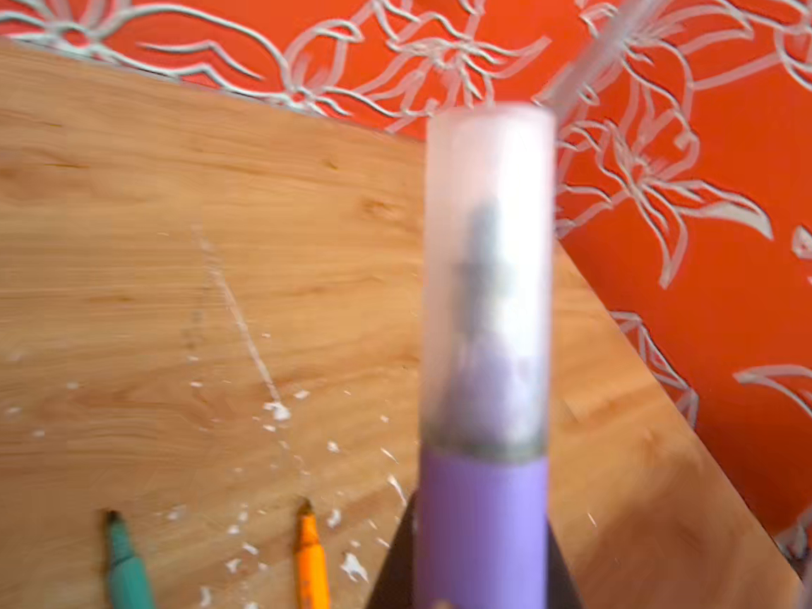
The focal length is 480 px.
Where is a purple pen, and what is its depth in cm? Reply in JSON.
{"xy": [481, 568], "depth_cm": 4.8}
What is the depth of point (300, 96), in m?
0.631
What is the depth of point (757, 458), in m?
0.683
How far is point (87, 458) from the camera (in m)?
0.258
